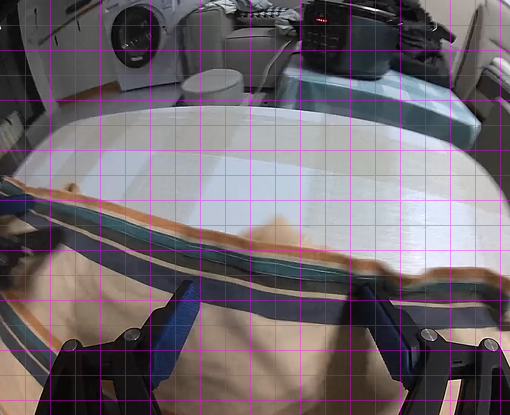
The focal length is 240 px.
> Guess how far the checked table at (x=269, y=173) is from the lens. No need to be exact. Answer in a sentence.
The distance from the camera to the checked table at (x=269, y=173) is 19 centimetres.
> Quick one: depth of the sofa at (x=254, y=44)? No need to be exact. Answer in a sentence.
The sofa at (x=254, y=44) lies at roughly 105 centimetres from the camera.
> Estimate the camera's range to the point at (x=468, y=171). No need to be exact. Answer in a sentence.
Relative to the camera, the point at (x=468, y=171) sits at a depth of 19 centimetres.
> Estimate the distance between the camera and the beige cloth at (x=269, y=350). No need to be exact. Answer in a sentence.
The distance between the lens and the beige cloth at (x=269, y=350) is 10 centimetres.
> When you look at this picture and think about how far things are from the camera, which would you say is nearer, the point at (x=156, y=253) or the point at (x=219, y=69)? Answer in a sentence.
Between the point at (x=219, y=69) and the point at (x=156, y=253), the nearer to the camera turns out to be the point at (x=156, y=253).
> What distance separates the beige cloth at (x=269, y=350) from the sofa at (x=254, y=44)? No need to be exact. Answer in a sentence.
The distance separating the beige cloth at (x=269, y=350) and the sofa at (x=254, y=44) is roughly 133 centimetres.
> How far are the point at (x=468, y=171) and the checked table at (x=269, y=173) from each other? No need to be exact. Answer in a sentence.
The distance of the point at (x=468, y=171) from the checked table at (x=269, y=173) is about 23 centimetres.
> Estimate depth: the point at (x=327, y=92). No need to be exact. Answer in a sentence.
The z-distance from the camera to the point at (x=327, y=92) is 54 centimetres.
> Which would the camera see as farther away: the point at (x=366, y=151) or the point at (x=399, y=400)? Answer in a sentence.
Of the point at (x=366, y=151) and the point at (x=399, y=400), the one with the larger depth is the point at (x=366, y=151).
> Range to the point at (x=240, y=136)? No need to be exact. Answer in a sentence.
The camera sees the point at (x=240, y=136) at a depth of 22 centimetres.
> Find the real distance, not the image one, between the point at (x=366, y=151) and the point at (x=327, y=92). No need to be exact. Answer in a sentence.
The direct distance between the point at (x=366, y=151) and the point at (x=327, y=92) works out to 42 centimetres.
